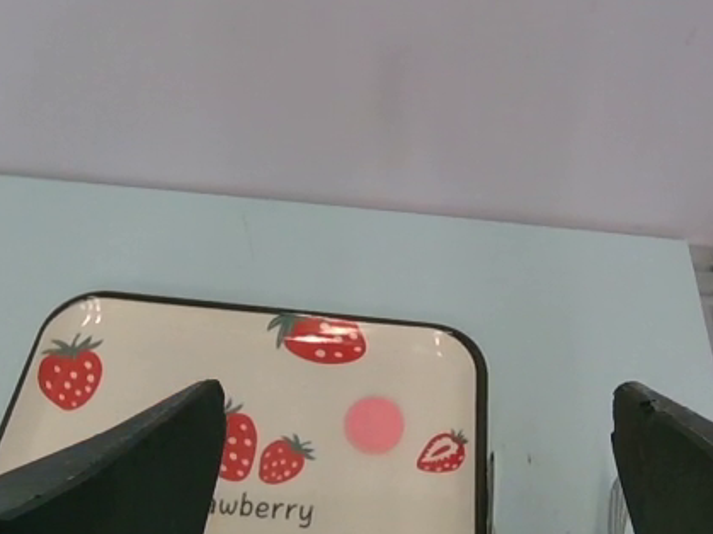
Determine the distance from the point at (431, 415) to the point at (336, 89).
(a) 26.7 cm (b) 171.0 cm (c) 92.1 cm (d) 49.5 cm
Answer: (a)
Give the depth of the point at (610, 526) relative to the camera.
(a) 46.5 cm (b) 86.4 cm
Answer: (a)
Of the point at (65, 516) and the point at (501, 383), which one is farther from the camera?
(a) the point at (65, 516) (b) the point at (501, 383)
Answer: (b)
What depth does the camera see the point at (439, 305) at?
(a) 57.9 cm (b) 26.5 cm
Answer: (a)
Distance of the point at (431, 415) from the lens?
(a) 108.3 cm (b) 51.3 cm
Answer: (b)
